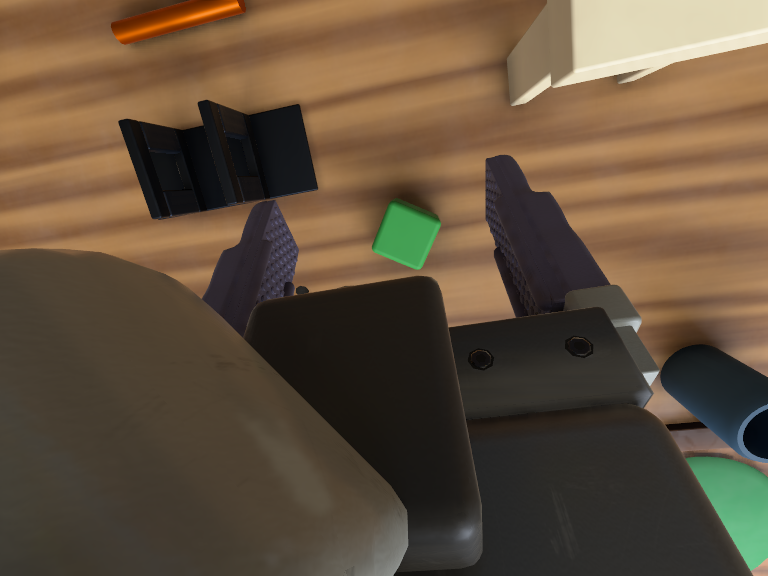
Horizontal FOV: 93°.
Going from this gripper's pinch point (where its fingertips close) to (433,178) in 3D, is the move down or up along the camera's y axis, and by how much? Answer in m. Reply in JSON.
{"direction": "up", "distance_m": 0.072}

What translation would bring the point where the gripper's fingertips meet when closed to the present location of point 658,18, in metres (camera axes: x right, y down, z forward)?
(0.132, -0.095, 0.019)

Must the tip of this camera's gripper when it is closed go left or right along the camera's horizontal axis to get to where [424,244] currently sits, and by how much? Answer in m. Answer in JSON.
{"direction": "right", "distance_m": 0.036}

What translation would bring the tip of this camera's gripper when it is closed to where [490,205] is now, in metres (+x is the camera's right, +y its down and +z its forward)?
(0.041, 0.002, -0.014)

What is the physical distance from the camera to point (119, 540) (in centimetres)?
1.7

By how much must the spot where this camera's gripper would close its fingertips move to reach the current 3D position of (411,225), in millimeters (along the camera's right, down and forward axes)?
(24, -21, 163)

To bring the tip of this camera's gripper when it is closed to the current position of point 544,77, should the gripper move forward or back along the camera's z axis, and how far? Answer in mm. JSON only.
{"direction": "forward", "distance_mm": 82}

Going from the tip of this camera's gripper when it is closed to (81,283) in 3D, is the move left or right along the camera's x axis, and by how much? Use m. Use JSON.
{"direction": "left", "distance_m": 0.023}

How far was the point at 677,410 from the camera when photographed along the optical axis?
1.306ft

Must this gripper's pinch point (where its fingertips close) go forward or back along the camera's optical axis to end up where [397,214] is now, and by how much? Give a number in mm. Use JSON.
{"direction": "forward", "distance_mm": 161}

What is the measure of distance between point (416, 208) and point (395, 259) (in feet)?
0.164

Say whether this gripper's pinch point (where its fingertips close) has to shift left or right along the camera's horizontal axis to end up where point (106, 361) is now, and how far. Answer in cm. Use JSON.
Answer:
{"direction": "left", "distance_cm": 1.8}

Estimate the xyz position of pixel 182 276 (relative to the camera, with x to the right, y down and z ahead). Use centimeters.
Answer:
(-22.6, -1.3, 40.7)

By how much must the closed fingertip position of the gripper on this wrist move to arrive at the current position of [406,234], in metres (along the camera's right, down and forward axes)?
(0.020, -0.013, 0.166)

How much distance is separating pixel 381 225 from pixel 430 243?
46mm

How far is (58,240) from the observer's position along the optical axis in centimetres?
40.9

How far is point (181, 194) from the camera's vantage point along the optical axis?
34.0 cm

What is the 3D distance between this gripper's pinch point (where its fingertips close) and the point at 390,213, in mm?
165

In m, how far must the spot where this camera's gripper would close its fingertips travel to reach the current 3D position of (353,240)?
0.225

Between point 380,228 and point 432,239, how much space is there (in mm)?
47
